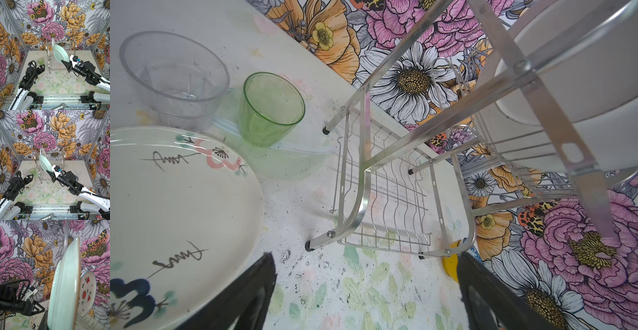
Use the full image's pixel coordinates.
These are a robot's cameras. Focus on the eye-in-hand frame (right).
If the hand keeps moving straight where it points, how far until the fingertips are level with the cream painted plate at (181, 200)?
12.2 centimetres
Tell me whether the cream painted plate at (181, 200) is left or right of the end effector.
left
